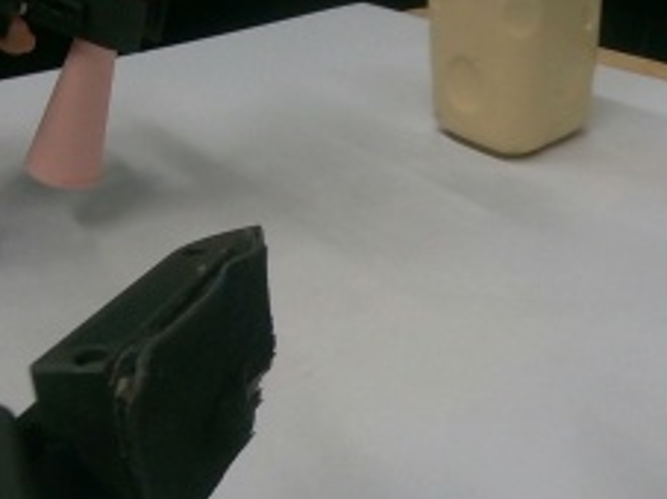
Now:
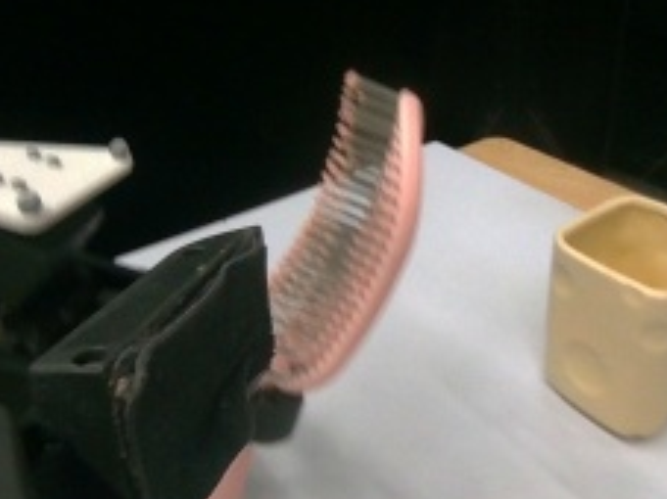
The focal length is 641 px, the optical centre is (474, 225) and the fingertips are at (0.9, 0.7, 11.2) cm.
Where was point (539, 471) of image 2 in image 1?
[424, 181]
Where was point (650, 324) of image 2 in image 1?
[511, 4]
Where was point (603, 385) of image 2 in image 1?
[480, 97]
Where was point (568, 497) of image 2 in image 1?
[448, 194]
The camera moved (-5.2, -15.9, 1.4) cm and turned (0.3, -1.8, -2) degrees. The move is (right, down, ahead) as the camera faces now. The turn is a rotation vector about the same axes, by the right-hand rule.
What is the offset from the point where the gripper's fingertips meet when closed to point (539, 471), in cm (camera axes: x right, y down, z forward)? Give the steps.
Match in image 1: (424, 181)
Lens distortion: small
With the camera's turn undone = (424, 181) rotated by (-0.3, 1.8, 2) degrees = (446, 183)
Shift in y = 183 - 471 = -288 px
Pixels from centre = 183 - 225 = -42 px
Depth = (focal length * move down - pixels from centre * move ahead) / shift = (641 * (-15.9) - (-42) * 1.4) / (-288) = (-10191.9 - (-58.8)) / (-288) = -10133.1 / (-288) = 35.2 cm
Right of the camera = (x - centre x) * depth / focal length = (539 - 474) * 35.2 / 641 = 3.6 cm
Down from the camera = (y - centre y) * depth / focal length = (471 - 225) * 35.2 / 641 = 13.5 cm
Offset = (right, down, depth) - fingertips = (3.6, 13.5, 35.2) - (0.9, 0.7, 11.2) = (2.7, 12.8, 24.0) cm
Would closing now pinch that exact spot? no
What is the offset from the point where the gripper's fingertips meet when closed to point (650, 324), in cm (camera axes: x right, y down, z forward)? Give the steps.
Match in image 1: (511, 4)
Lens distortion: small
With the camera's turn undone = (511, 4) rotated by (-0.3, 1.8, 2) degrees = (539, 9)
Shift in y = 9 - 324 = -315 px
Pixels from centre = 9 - 225 = -216 px
Depth = (focal length * move down - pixels from centre * move ahead) / shift = (641 * (-15.9) - (-216) * 1.4) / (-315) = (-10191.9 - (-302.4)) / (-315) = -9889.5 / (-315) = 31.4 cm
Right of the camera = (x - centre x) * depth / focal length = (650 - 474) * 31.4 / 641 = 8.6 cm
Down from the camera = (y - centre y) * depth / focal length = (324 - 225) * 31.4 / 641 = 4.8 cm
Offset = (right, down, depth) - fingertips = (8.6, 4.8, 31.4) - (0.9, 0.7, 11.2) = (7.7, 4.1, 20.2) cm
Would closing now pinch that exact spot? no
